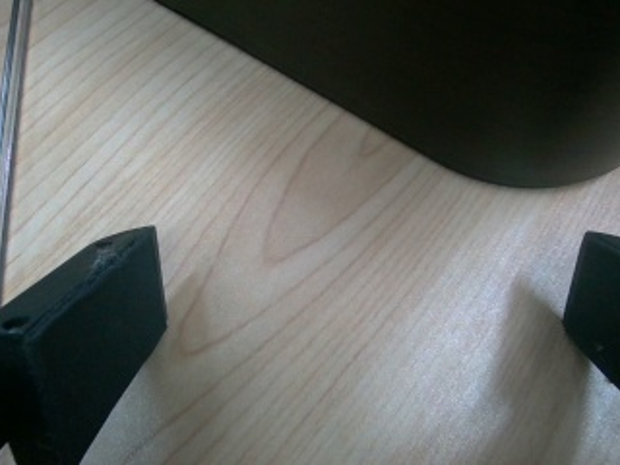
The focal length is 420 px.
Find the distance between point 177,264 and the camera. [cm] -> Somewhere near 10.2 cm.
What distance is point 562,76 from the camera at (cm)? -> That's 7.4 cm.
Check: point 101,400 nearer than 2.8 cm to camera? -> No.
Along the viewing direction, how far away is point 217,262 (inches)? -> About 4.0 in.
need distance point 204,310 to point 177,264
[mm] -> I get 14 mm.
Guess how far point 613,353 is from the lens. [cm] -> Point 613,353 sits about 7.2 cm away.
